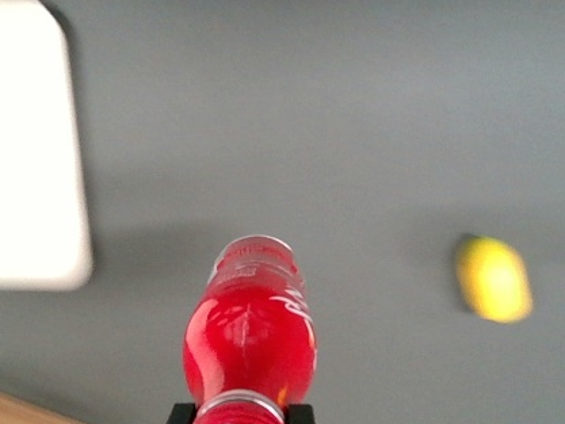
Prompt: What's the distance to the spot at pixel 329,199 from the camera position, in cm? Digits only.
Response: 48.7

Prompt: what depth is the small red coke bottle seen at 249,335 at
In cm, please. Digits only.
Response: 16.1

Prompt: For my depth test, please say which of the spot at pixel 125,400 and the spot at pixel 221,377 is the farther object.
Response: spot at pixel 125,400

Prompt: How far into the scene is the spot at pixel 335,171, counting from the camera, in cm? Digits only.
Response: 47.9

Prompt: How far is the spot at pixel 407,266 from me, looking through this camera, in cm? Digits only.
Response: 50.8

